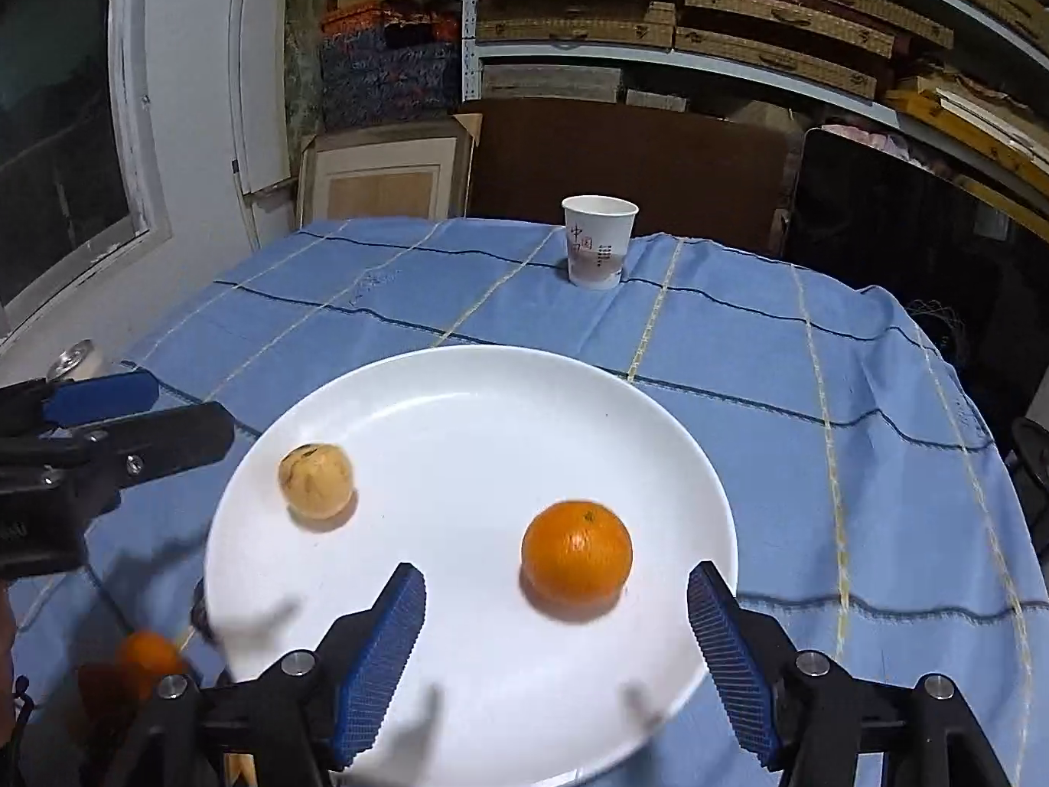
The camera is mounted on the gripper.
Compared with panning right, does panning the camera left carry less or more chance of the yellow speckled fruit at (316, 481) blocking the middle of the view?

More.

If someone blew on the yellow speckled fruit at (316, 481) from the side facing the middle of the photo, which way would it drift in the image, left or right?

Left.

Which of the yellow speckled fruit at (316, 481) or the paper cup sits with a smaller gap to the image's lower border?

The yellow speckled fruit.

Scrolling through this picture from its upper end, which of the paper cup or the yellow speckled fruit at (316, 481) do you come across first?

The paper cup.

